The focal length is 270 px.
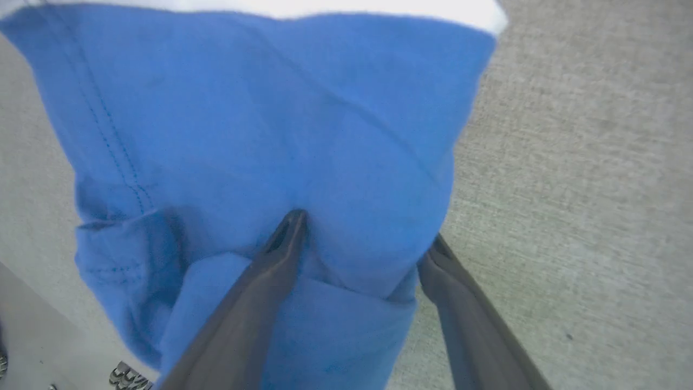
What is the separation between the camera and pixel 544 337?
0.096 meters

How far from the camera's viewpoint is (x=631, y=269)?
0.287 ft

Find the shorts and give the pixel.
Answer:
[243, 119]

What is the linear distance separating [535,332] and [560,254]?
0.100ft

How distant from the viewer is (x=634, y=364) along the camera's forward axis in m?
0.087

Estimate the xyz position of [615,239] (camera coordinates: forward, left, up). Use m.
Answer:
(0.089, -0.093, -0.016)

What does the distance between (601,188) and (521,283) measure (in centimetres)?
4.3

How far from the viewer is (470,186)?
103 mm

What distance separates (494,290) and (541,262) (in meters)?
0.019

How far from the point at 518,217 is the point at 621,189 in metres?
0.034

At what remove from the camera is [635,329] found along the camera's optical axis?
0.087 metres

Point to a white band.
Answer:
(271, 7)

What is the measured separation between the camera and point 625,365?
88 millimetres

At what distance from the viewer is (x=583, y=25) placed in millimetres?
91

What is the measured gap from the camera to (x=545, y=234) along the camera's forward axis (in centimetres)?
9.5

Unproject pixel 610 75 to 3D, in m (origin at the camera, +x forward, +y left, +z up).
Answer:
(0.089, -0.093, 0.042)
